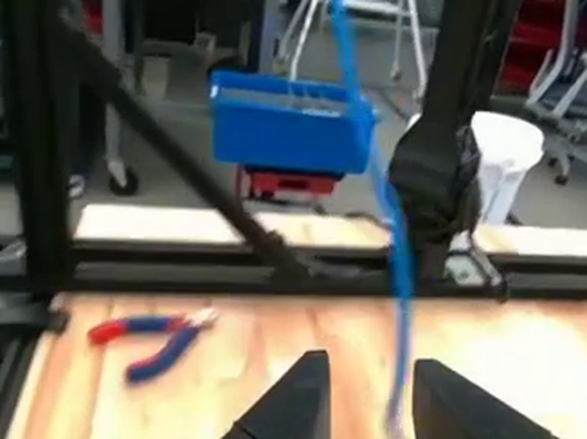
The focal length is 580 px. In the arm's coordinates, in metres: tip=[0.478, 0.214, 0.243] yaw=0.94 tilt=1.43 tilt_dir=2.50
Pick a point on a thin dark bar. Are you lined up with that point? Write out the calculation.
Thin dark bar: at (38, 103)
Going straight down, the gripper lands: below the picture
Error right in the picture: about -0.219 m
Error up in the picture: about 0.350 m
Picture right, in the arm's axes = (cos(yaw), sin(yaw)) = (cos(0.94), sin(0.94)) = (0.590, 0.808)
Picture up, in the arm's axes = (-sin(yaw), cos(yaw)) = (-0.808, 0.590)
Move = error right * picture right + error up * picture up = -0.219 * (0.590, 0.808) + 0.350 * (-0.808, 0.590) = (-0.412, 0.030) m
Goal = tip + move = (0.478, 0.214) + (-0.412, 0.030) = (0.066, 0.244) m
Distance to move = sqrt((-0.412)^2 + 0.030^2) = 0.413 m
Lined up (within 0.02 m)? 0.413 >= 0.02, so no
